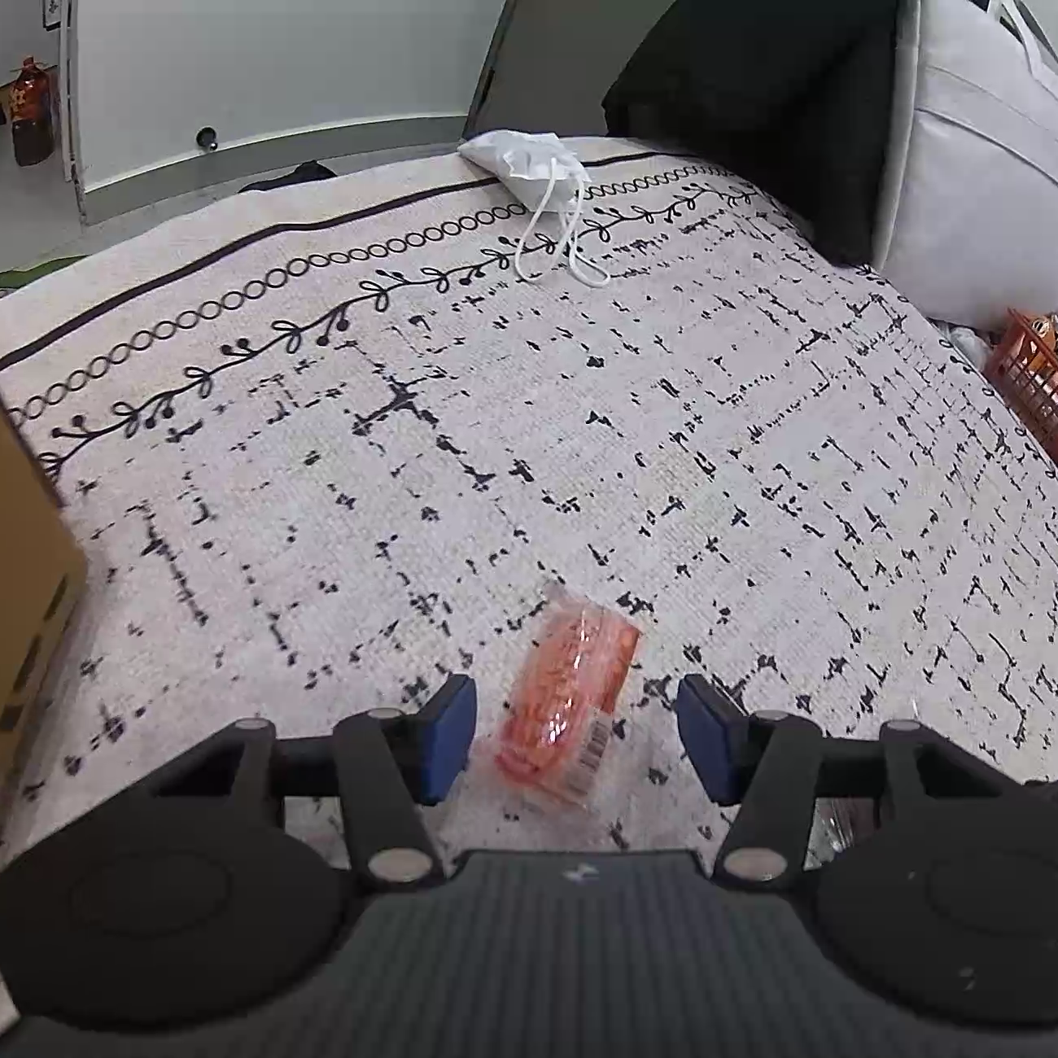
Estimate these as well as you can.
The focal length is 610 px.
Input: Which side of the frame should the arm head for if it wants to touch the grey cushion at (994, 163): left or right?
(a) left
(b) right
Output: (b) right
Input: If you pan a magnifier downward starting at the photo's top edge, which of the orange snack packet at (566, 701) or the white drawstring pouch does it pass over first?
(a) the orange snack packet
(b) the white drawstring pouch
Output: (b) the white drawstring pouch
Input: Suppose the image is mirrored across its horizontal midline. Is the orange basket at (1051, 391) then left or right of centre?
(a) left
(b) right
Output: (b) right
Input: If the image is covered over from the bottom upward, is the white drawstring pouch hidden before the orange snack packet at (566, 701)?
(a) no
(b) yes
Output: (a) no
